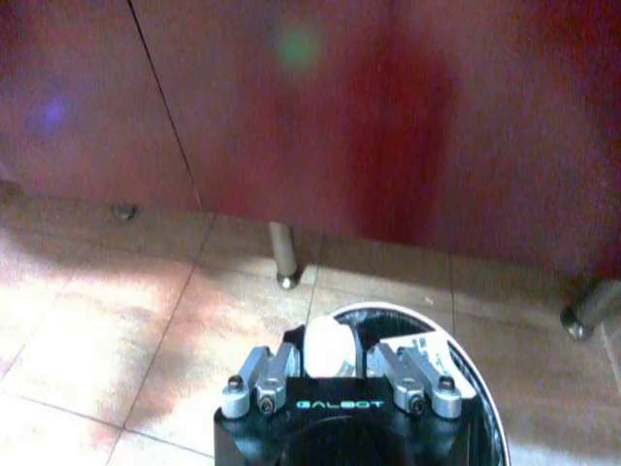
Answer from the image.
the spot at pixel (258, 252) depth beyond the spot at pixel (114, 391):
16.7 cm
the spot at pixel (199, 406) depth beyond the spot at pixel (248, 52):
24.2 cm
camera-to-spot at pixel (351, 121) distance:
41.4 cm
